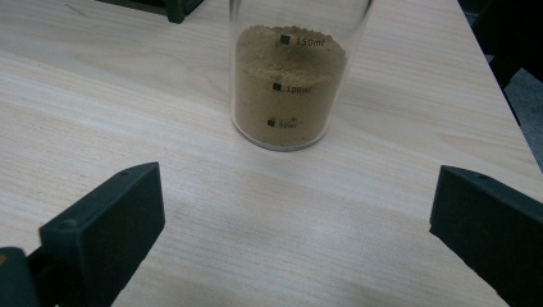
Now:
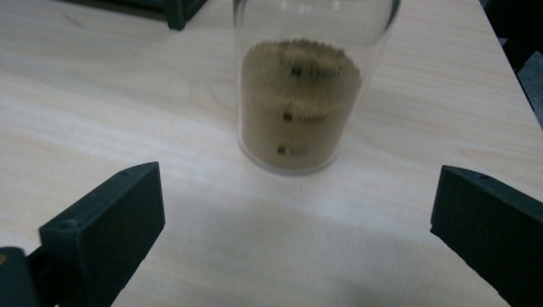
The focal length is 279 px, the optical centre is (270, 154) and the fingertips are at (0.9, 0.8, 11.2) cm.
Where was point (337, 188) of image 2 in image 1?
[324, 164]
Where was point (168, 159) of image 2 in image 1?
[163, 133]
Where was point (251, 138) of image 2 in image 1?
[243, 112]
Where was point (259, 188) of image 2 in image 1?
[250, 161]
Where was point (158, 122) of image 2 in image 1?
[154, 101]
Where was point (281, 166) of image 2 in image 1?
[270, 142]
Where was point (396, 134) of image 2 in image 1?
[380, 120]
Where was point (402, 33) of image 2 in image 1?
[388, 35]
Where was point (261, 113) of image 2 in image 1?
[253, 85]
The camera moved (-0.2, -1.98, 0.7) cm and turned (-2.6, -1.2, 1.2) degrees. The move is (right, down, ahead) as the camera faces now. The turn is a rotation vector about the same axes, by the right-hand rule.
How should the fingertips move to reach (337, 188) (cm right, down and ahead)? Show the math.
Match in image 1: (324, 164)
Lens distortion: small
With the camera's turn undone = (324, 164) rotated by (2.6, 1.2, -1.2) degrees = (330, 150)
Disparity in y = 150 − 188 = -38 px
Pixels from centre = 150 − 154 = -4 px
Depth = (focal length × move down − pixels from centre × move ahead) / disparity = (279 × (-1.98) − (-4) × 0.7) / (-38) = (-552.42 − (-2.8)) / (-38) = -549.62 / (-38) = 14.5 cm
Right of the camera = (x − centre x) × depth / focal length = (337 − 270) × 14.5 / 279 = 3.5 cm
Down from the camera = (y − centre y) × depth / focal length = (188 − 154) × 14.5 / 279 = 1.8 cm
Offset = (right, down, depth) − fingertips = (3.5, 1.8, 14.5) − (0.9, 0.8, 11.2) = (2.6, 1.0, 3.3) cm
Between the fingers? no
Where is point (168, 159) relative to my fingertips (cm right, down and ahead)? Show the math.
Match in image 1: (163, 133)
Lens distortion: small
With the camera's turn undone = (163, 133) rotated by (2.6, 1.2, -1.2) degrees = (169, 123)
Disparity in y = 123 − 159 = -36 px
Pixels from centre = 123 − 154 = -31 px
Depth = (focal length × move down − pixels from centre × move ahead) / disparity = (279 × (-1.98) − (-31) × 0.7) / (-36) = (-552.42 − (-21.7)) / (-36) = -530.72 / (-36) = 14.7 cm
Right of the camera = (x − centre x) × depth / focal length = (168 − 270) × 14.7 / 279 = -5.4 cm
Down from the camera = (y − centre y) × depth / focal length = (159 − 154) × 14.7 / 279 = 0.3 cm
Offset = (right, down, depth) − fingertips = (-5.4, 0.3, 14.7) − (0.9, 0.8, 11.2) = (-6.3, -0.5, 3.5) cm
Between the fingers? no
